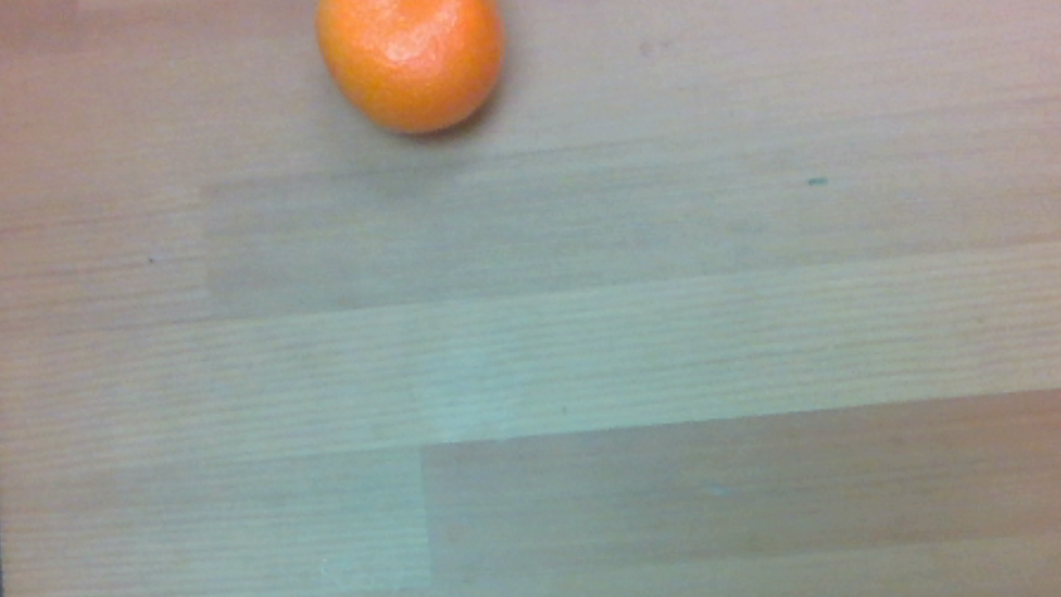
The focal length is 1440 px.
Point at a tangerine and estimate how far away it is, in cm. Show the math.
Position in the image: (412, 32)
Endpoints: (317, 36), (505, 36)
Size in pixels = 505 - 317 = 188 px
Real size: about 5.3 cm
Depth = focal length * real size / size in pixels = 1440 * 5.3 / 188 = 40.6 cm
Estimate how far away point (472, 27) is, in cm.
40.8
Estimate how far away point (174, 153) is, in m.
0.438
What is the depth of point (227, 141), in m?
0.438
